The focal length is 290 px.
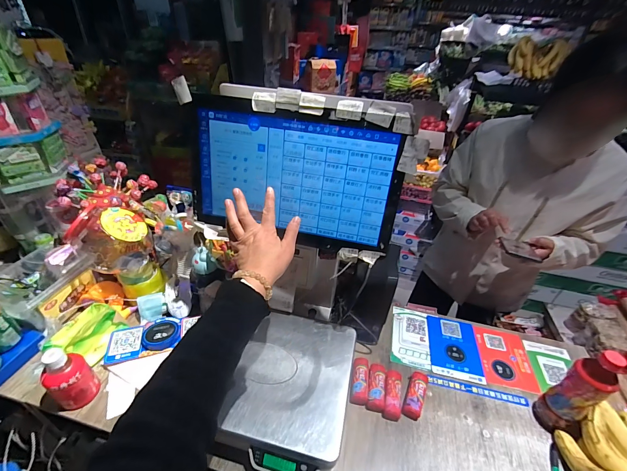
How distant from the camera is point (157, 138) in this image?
250.3cm

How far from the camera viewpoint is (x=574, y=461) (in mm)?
541

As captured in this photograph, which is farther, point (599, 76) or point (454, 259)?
point (454, 259)

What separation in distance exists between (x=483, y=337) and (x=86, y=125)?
1572 millimetres

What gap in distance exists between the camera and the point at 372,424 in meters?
0.597

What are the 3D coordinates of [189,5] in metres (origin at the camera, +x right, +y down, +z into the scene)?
(-0.936, -1.736, 2.228)

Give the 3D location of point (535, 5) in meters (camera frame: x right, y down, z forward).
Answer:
(1.514, -1.567, 2.007)

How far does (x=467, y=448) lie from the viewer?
576 millimetres

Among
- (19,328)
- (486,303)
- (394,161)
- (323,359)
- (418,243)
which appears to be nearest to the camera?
(394,161)

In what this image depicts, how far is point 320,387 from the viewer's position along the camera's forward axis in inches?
22.04

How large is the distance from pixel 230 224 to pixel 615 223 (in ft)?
3.586

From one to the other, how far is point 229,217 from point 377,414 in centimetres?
49.9

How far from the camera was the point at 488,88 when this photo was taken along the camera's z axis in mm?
1921

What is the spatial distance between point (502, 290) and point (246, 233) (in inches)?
37.81

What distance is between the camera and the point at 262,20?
228.4cm

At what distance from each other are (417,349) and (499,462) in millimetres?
253

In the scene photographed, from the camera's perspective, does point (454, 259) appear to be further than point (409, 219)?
No

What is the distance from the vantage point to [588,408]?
1.923ft

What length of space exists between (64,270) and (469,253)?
1175 millimetres

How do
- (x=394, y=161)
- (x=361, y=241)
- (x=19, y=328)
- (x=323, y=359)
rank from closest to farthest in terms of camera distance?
1. (x=394, y=161)
2. (x=361, y=241)
3. (x=323, y=359)
4. (x=19, y=328)

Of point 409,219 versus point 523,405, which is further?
point 409,219

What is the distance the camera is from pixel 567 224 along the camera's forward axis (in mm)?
909

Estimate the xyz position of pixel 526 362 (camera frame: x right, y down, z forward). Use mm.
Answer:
(538, 321, 745)
